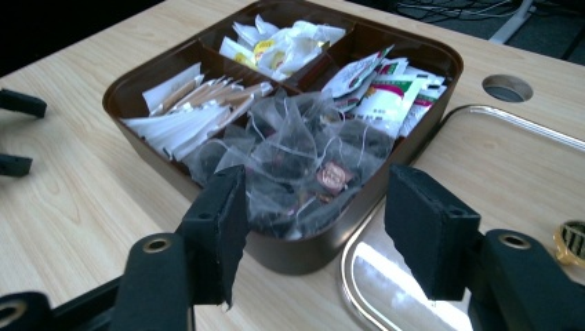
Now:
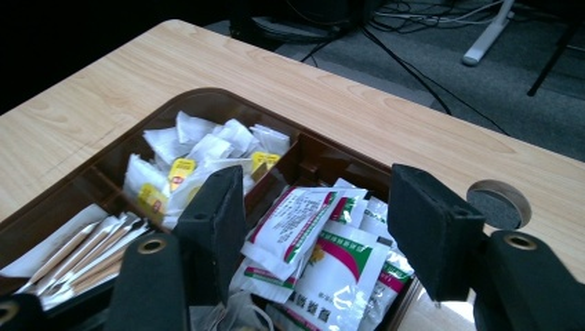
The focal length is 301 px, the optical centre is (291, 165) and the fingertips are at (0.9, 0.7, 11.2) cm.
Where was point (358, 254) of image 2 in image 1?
[402, 85]
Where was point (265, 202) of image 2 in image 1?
[324, 76]
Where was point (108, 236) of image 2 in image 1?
[210, 86]
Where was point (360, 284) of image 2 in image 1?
[404, 100]
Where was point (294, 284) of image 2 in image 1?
[355, 105]
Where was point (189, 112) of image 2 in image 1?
[264, 17]
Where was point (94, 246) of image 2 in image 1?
[201, 91]
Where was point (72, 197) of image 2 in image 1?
[184, 58]
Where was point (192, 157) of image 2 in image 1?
[271, 40]
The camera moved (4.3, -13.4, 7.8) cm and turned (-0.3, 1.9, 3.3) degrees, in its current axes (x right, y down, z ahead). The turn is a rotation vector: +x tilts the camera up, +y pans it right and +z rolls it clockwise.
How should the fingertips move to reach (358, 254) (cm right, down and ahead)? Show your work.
Match in image 1: (402, 85)
Lens distortion: small
Corrected for the turn = (402, 85) rotated by (0.3, -1.9, -3.3) degrees = (386, 78)
Parallax in y = 78 - 254 = -176 px
Pixels from centre = 78 - 165 = -87 px
Depth = (focal length * move down - pixels from centre * move ahead) / parallax = (301 * (-13.4) - (-87) * 7.8) / (-176) = (-4033.4 - (-678.6)) / (-176) = -3354.8 / (-176) = 19.1 cm
Right of the camera = (x - centre x) * depth / focal length = (358 - 291) * 19.1 / 301 = 4.3 cm
Down from the camera = (y - centre y) * depth / focal length = (254 - 165) * 19.1 / 301 = 5.6 cm
Offset = (right, down, depth) - fingertips = (4.3, 5.6, 19.1) - (0.9, 0.7, 11.2) = (3.4, 4.9, 7.9) cm
If I closed now, would that point be between the fingertips? no
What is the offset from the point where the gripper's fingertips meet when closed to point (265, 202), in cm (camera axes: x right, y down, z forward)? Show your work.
Match in image 1: (324, 76)
Lens distortion: small
Corrected for the turn = (324, 76) rotated by (0.3, -1.9, -3.3) degrees = (309, 73)
Parallax in y = 73 - 202 = -129 px
Pixels from centre = 73 - 165 = -92 px
Depth = (focal length * move down - pixels from centre * move ahead) / parallax = (301 * (-13.4) - (-92) * 7.8) / (-129) = (-4033.4 - (-717.6)) / (-129) = -3315.8 / (-129) = 25.7 cm
Right of the camera = (x - centre x) * depth / focal length = (265 - 291) * 25.7 / 301 = -2.2 cm
Down from the camera = (y - centre y) * depth / focal length = (202 - 165) * 25.7 / 301 = 3.2 cm
Offset = (right, down, depth) - fingertips = (-2.2, 3.2, 25.7) - (0.9, 0.7, 11.2) = (-3.1, 2.5, 14.5) cm
If I closed now, would that point be between the fingertips? no
